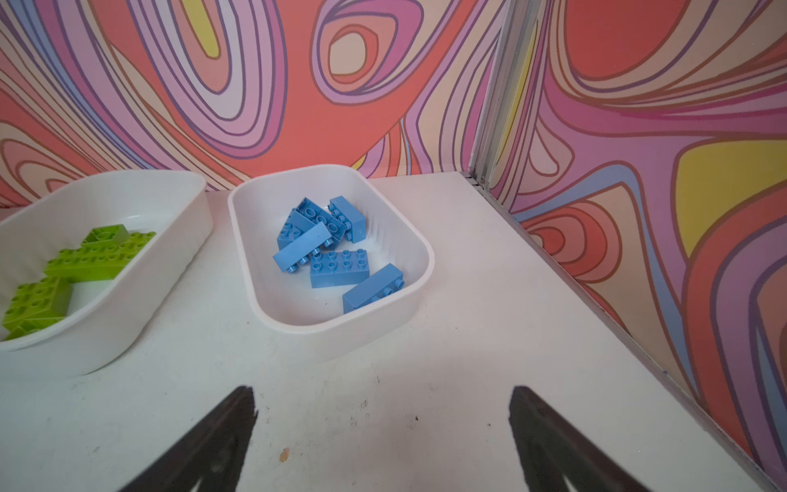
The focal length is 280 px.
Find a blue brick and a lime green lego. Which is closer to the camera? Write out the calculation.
Blue brick: at (386, 281), depth ≈ 27.1 cm
Lime green lego: at (96, 262), depth ≈ 29.9 cm
Compare the depths: 27.1 < 29.9
Closer: blue brick
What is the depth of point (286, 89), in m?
0.43
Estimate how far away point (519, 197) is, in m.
0.49
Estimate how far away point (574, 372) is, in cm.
24.3
